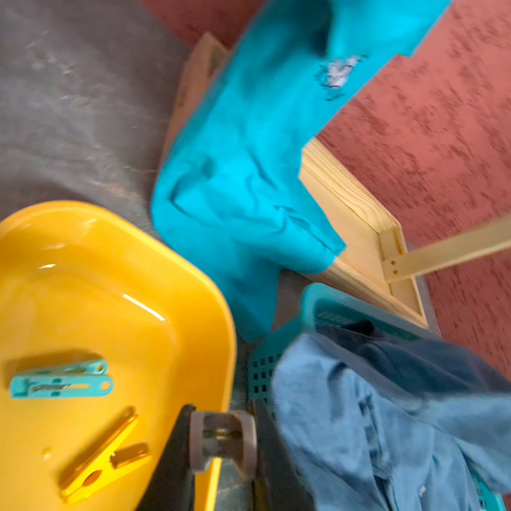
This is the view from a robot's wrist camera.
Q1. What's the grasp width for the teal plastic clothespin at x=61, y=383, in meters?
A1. 0.020 m

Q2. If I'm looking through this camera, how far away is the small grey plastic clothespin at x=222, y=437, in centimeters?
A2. 7.5 cm

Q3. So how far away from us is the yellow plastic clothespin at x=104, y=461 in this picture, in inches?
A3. 7.1 in

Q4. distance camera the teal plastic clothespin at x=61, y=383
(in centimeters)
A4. 17.5 cm

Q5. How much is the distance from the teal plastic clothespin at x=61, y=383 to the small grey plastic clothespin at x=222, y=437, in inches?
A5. 5.6 in

